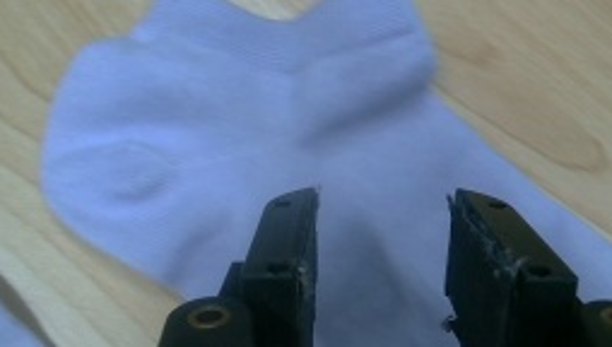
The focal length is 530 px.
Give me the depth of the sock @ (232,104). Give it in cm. 13.7 cm
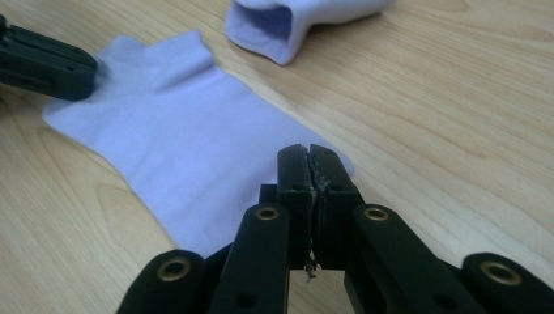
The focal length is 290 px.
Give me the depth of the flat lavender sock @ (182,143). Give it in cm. 15.0 cm
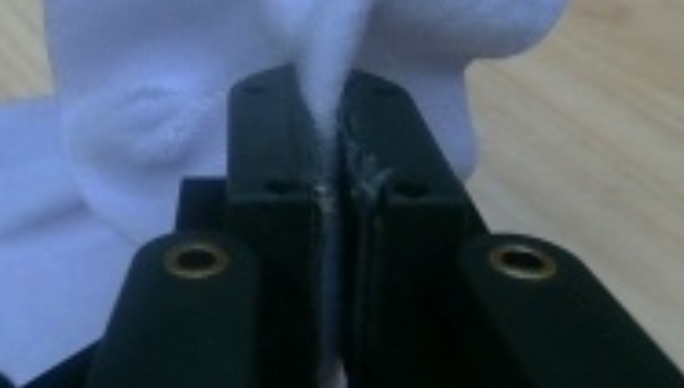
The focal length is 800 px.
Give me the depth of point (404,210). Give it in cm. 7.6 cm
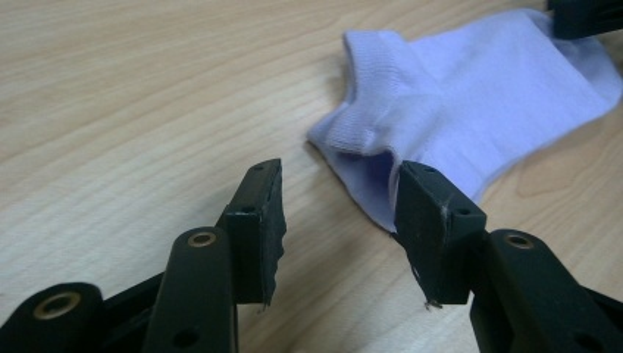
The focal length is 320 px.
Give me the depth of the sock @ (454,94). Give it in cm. 14.4 cm
